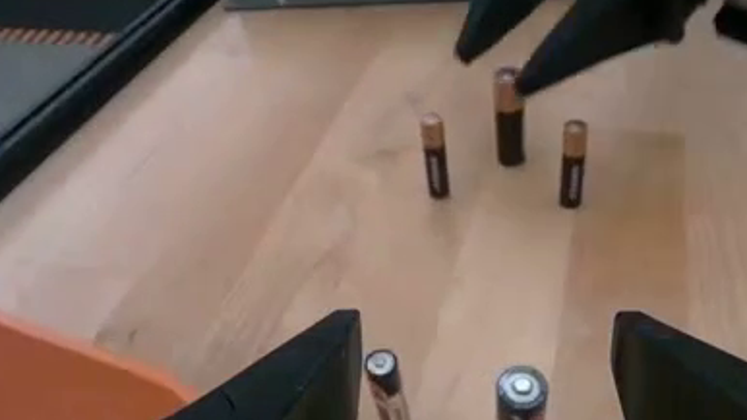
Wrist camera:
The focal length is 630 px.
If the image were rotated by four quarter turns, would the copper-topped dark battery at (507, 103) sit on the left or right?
Right.
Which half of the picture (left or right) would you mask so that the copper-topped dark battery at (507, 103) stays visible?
Left.
